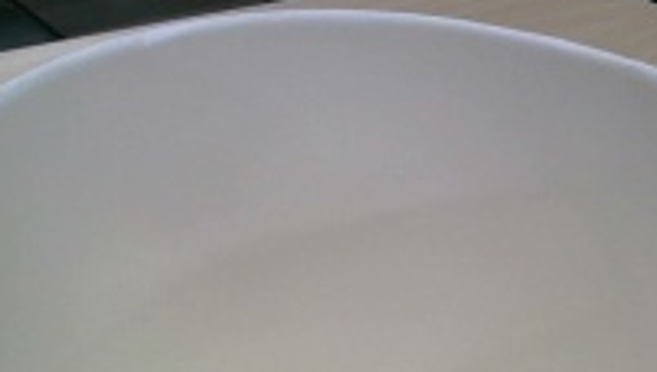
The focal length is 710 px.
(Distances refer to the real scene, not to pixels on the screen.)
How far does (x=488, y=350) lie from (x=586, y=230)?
25mm

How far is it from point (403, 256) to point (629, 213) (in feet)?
0.110

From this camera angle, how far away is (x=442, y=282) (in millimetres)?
112

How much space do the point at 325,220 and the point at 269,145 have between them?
0.015 metres

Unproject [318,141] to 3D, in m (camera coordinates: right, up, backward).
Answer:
(-0.002, 0.007, -0.105)

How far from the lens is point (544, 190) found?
0.337 feet

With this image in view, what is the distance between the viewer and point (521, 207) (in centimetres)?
10.4

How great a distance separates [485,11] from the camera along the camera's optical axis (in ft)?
1.599

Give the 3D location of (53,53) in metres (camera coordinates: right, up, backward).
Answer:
(-0.140, 0.068, -0.354)

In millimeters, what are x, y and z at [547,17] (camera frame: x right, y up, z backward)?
(155, 119, -496)

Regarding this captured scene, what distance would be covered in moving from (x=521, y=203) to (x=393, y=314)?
0.028m

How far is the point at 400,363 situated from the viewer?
118 millimetres

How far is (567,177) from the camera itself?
0.101 meters

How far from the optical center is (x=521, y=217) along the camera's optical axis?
0.105 m

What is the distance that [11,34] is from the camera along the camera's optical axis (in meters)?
0.811

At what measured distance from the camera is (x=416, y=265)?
113 millimetres

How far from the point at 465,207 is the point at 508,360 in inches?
0.95

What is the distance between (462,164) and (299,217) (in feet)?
0.084
